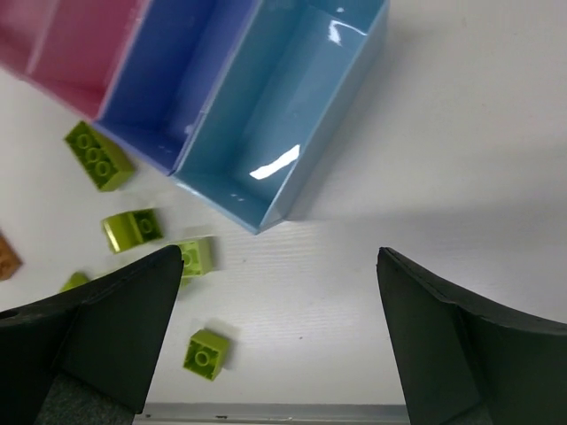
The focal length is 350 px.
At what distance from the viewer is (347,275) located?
0.955ft

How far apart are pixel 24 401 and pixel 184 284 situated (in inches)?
10.50

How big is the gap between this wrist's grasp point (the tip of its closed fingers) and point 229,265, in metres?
0.177

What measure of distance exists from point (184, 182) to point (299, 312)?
0.151m

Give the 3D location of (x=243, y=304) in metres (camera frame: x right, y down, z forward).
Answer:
(-0.044, 0.086, 0.317)

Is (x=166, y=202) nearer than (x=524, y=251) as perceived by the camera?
No

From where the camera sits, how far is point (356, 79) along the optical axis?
24.3 cm

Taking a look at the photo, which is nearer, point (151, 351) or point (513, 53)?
point (151, 351)

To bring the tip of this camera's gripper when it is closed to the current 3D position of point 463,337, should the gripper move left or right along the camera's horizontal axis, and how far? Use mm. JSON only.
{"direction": "right", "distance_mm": 43}

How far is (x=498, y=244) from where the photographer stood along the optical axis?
26.1 cm

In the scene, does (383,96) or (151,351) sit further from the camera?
(383,96)

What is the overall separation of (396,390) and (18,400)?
0.289 metres

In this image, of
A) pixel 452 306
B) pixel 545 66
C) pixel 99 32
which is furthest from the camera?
pixel 99 32

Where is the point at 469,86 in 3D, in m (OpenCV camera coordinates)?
(0.132, -0.092, 0.256)

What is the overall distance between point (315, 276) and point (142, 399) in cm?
20.0

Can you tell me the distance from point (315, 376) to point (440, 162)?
21.0cm

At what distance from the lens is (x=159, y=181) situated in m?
0.326

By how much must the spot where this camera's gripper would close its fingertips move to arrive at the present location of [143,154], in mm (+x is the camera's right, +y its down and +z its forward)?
(-98, -58, 94)

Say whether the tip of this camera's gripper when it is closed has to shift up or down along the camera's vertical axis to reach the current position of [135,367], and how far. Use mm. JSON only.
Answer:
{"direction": "down", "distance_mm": 29}

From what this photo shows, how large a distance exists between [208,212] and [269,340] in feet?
0.423

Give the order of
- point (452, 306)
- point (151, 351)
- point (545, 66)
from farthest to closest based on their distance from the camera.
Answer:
point (545, 66) > point (151, 351) > point (452, 306)

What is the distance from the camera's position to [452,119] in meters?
0.261

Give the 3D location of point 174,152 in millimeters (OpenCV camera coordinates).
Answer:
(-97, -47, 287)

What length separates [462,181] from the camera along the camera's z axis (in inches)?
10.35

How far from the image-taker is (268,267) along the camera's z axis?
30.7cm

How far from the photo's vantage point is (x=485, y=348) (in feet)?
0.213

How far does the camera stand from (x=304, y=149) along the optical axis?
22.1 centimetres
